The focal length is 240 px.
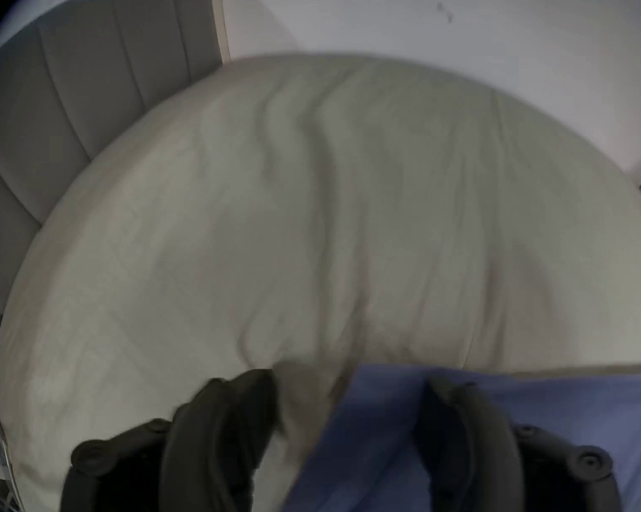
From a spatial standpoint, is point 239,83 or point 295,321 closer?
point 295,321

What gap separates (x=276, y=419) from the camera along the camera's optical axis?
0.288 ft

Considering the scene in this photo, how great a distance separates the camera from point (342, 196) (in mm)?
158

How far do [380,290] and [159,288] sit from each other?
0.13m

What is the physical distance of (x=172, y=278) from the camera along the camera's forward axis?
5.13 inches

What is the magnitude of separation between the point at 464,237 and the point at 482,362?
80mm

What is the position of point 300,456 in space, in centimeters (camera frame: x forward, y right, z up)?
(7.7, -1.1, -8.4)

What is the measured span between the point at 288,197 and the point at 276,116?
0.14m

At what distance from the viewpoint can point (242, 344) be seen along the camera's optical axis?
0.11 metres

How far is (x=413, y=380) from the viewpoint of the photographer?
0.326ft

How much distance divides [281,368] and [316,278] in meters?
0.05

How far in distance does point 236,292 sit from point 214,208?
7.2 centimetres

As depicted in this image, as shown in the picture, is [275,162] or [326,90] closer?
[275,162]

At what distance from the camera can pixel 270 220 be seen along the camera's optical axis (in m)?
0.15

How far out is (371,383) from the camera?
95 mm

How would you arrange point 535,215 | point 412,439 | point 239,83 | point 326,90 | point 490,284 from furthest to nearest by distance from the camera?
point 239,83 → point 326,90 → point 535,215 → point 490,284 → point 412,439

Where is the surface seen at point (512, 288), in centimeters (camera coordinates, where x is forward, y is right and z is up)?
(11.3, 11.7, -1.8)

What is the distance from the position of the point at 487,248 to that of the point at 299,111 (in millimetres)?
238

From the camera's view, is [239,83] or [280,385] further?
[239,83]

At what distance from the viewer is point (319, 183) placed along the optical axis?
0.17 metres

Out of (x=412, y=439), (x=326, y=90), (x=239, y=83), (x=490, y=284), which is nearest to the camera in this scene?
(x=412, y=439)

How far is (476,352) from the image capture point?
9.6 cm

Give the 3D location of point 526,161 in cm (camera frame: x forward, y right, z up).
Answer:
(19.6, 23.8, 11.8)
